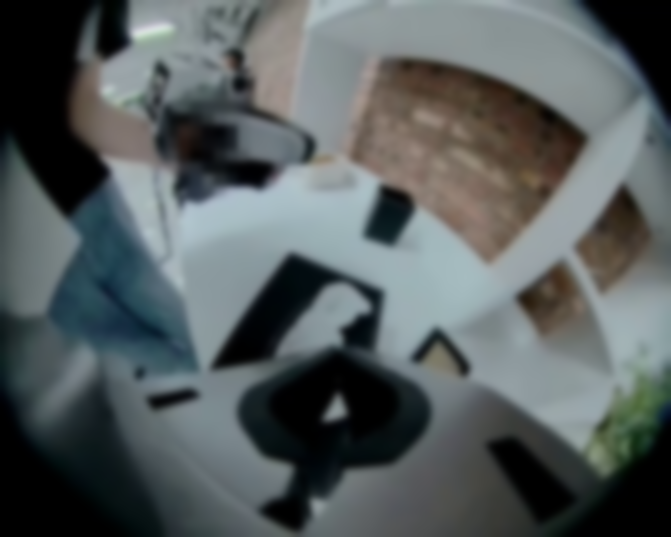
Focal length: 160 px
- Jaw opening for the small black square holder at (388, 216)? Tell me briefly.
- 3.8 inches
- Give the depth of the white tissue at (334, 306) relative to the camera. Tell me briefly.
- Looks like 5.7 inches.
